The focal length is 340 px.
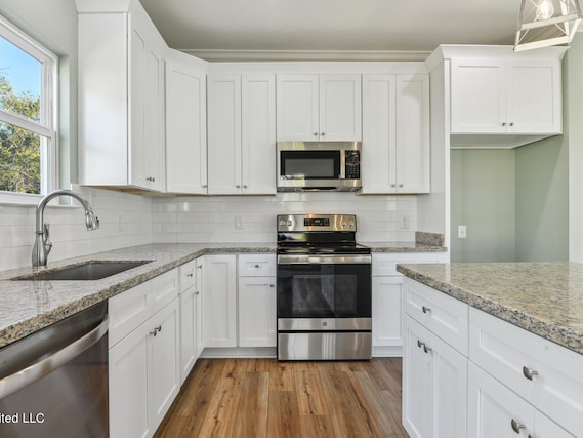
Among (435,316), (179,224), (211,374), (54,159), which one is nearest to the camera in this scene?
(435,316)

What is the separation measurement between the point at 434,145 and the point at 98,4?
2.56 m

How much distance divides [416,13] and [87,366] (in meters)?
2.97

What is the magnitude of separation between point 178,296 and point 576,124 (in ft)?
10.3

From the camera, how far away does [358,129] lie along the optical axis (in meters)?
2.89

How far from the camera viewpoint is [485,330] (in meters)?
1.01

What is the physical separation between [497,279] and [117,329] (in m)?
1.39

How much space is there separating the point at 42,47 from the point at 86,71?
236 mm

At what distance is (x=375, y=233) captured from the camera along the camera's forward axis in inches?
127

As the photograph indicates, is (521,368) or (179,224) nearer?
(521,368)

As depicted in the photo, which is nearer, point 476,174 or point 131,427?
point 131,427

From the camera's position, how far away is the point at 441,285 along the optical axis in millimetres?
1205

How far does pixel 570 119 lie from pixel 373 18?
1683 millimetres

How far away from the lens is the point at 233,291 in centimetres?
264

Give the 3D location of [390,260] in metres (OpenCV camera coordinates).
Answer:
(0.78, 0.32, 2.70)

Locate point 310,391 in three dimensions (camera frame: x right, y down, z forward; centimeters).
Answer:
(12, 111, 218)

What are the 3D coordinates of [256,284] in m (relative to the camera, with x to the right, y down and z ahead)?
(-0.28, 0.52, 2.64)

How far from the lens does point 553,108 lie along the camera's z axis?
2664 mm

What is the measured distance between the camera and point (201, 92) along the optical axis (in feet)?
9.06

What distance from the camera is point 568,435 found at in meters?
0.72

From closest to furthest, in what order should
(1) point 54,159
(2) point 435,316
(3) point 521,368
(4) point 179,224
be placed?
(3) point 521,368
(2) point 435,316
(1) point 54,159
(4) point 179,224

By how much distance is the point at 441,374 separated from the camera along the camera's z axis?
1.28m
